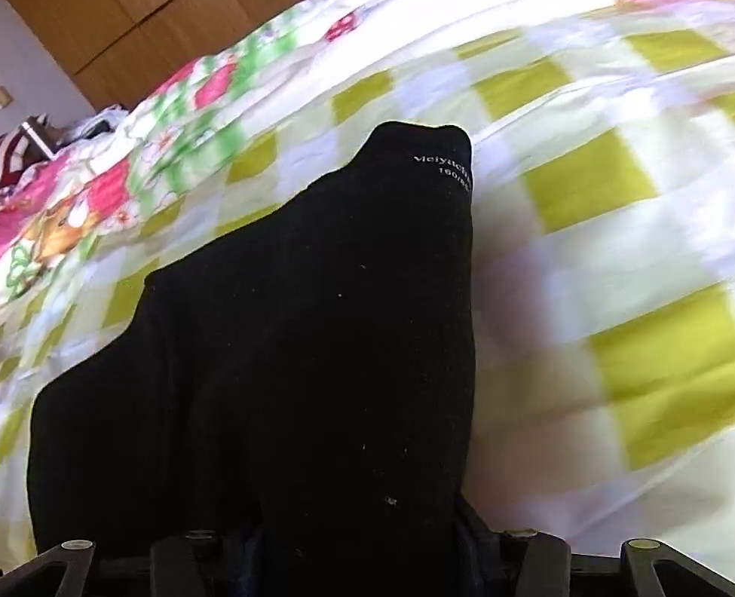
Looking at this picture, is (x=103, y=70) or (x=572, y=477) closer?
(x=572, y=477)

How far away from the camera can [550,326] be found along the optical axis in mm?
200

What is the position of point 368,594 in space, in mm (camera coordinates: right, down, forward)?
(0, 55, 95)

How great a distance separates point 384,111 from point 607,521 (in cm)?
33.0

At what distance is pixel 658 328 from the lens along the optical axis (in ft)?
0.576

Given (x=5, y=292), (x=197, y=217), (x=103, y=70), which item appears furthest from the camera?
(x=103, y=70)

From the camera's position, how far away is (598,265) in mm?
206

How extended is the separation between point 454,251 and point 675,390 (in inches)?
3.38

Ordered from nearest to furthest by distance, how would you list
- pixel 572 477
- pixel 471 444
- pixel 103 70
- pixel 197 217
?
pixel 572 477 < pixel 471 444 < pixel 197 217 < pixel 103 70

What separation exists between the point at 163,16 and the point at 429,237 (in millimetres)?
2307

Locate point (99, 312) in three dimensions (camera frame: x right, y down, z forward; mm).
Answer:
(-223, 7, 433)

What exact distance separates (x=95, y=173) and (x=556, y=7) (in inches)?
31.03

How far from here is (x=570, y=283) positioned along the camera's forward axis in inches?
8.17

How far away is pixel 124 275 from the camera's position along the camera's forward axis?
0.458 meters

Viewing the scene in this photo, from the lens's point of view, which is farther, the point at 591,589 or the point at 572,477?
the point at 572,477

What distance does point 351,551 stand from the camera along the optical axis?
0.098m

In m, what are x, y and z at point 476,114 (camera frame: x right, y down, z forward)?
(0.065, -0.113, 0.326)

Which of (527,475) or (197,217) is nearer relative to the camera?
(527,475)

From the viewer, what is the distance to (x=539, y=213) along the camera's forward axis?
243mm

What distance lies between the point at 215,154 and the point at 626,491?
0.494 meters

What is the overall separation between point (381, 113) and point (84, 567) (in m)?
0.378

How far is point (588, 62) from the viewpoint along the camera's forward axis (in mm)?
309

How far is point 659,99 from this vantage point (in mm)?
253
